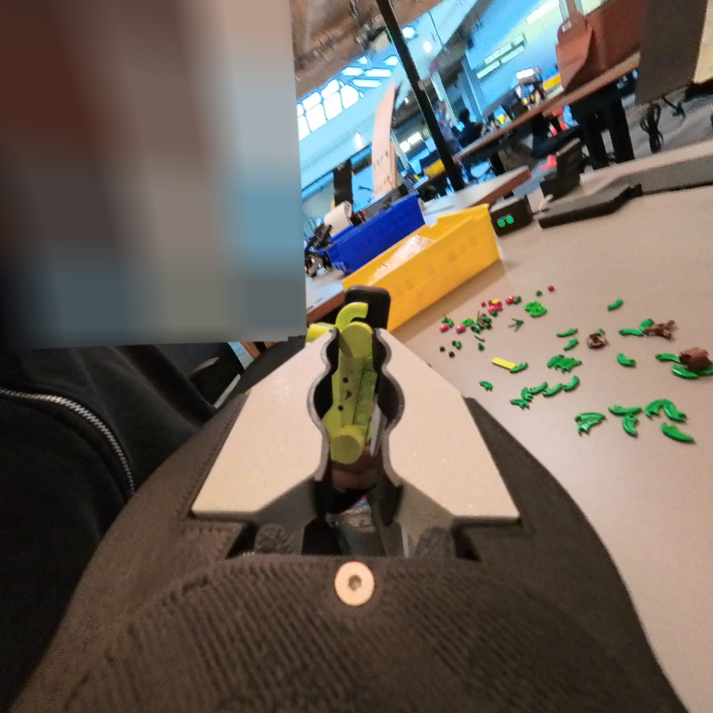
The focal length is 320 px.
Query: Roughly how far is the spot at pixel x=687, y=571 from the spot at pixel x=171, y=517 in the actual scene, in cm?
Result: 23.0
Query: Seen from the camera, which is farther off, the spot at pixel x=236, y=494 or the spot at pixel x=687, y=571?
Result: spot at pixel x=687, y=571
Query: Say which is more distant from the camera: the spot at pixel x=416, y=78 or the spot at pixel x=531, y=97.
Result: spot at pixel x=531, y=97
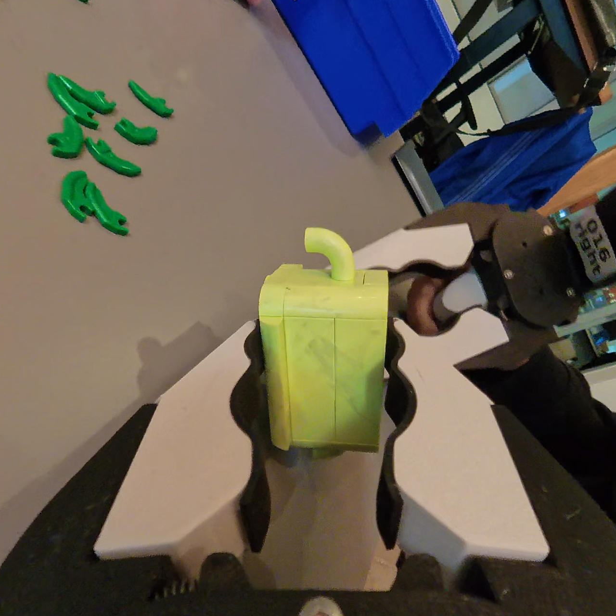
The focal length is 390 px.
Query: Roughly how far is the spot at pixel x=528, y=163 from the spot at pixel x=125, y=371 in the actual scene, in cm?
Result: 202.6
Query: Seen from the camera, which is farther off, the spot at pixel x=258, y=279 or the spot at pixel x=125, y=371?
Result: spot at pixel x=258, y=279
Query: Say which is more distant from the camera: the spot at pixel x=376, y=67 or the spot at pixel x=23, y=119.
Result: spot at pixel x=376, y=67
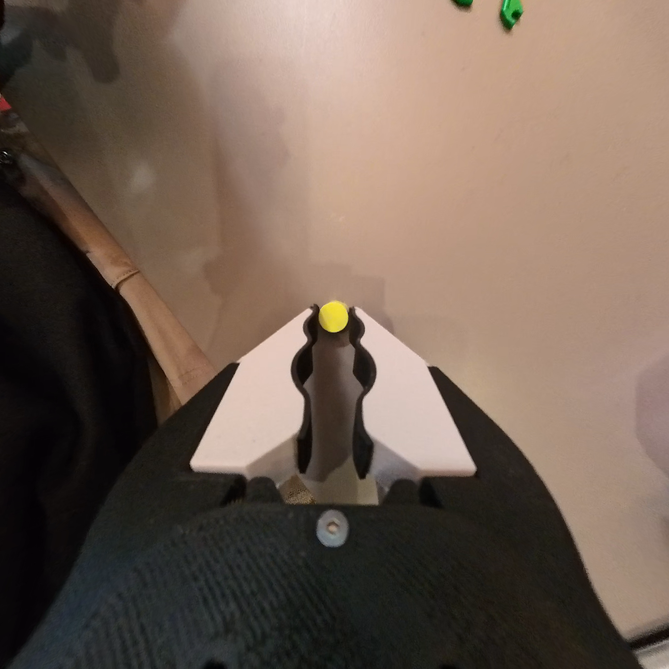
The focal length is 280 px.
Query: Roughly how far is the spot at pixel x=369, y=616 from the spot at pixel x=4, y=499 in the actual scene, in cm?
Result: 17.8
Query: Seen from the camera, which is farther off, the spot at pixel x=473, y=66 or the spot at pixel x=102, y=156?
Result: spot at pixel x=102, y=156
Query: Say which is more distant from the camera: the spot at pixel x=387, y=403 or the spot at pixel x=84, y=179.
Result: spot at pixel x=84, y=179
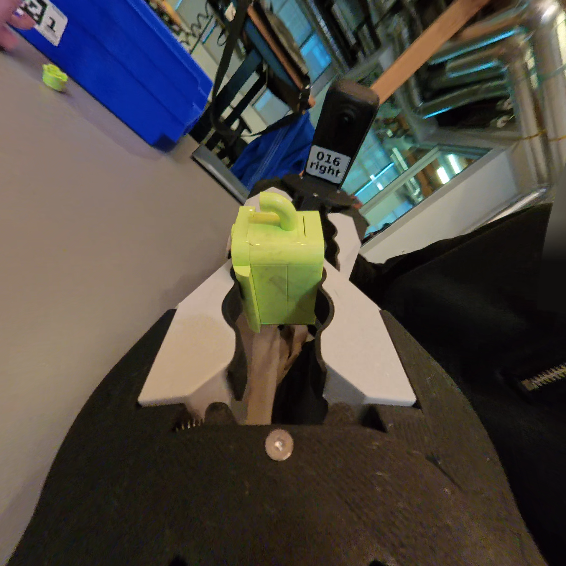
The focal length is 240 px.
Query: Roughly how far is the spot at pixel x=0, y=100 from the spot at pixel x=535, y=157 in the actual scene, in cm?
Result: 341.8
Query: Seen from the camera, which is farther off, the spot at pixel x=192, y=330 or the spot at pixel x=0, y=100?
Result: spot at pixel x=0, y=100
Query: Say which is more distant from the camera: the spot at pixel x=223, y=7 or the spot at pixel x=535, y=157.
Result: spot at pixel x=535, y=157
